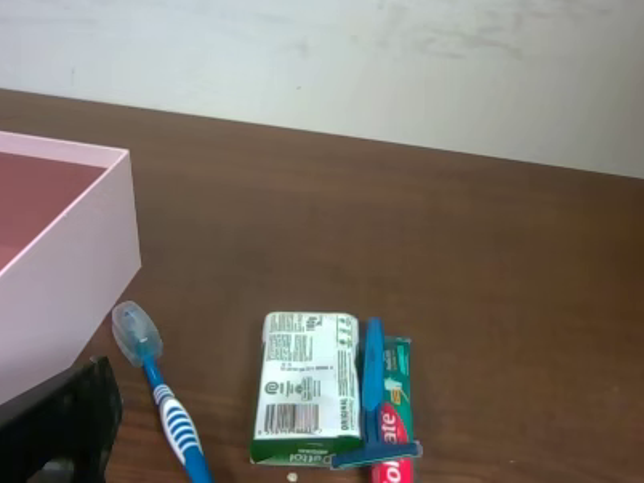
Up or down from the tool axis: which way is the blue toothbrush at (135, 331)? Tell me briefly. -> The gripper should go down.
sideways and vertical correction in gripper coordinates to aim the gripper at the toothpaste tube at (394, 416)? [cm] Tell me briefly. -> Move the gripper 1.3cm right and 13.8cm down.
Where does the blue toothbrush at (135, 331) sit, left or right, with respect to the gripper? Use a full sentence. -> Relative to the end effector, the blue toothbrush at (135, 331) falls on the left.
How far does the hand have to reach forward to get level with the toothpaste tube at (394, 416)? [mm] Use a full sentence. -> The approach depth from the fingertips to the toothpaste tube at (394, 416) is about 118mm.
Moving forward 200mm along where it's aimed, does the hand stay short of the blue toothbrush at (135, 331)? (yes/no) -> No.
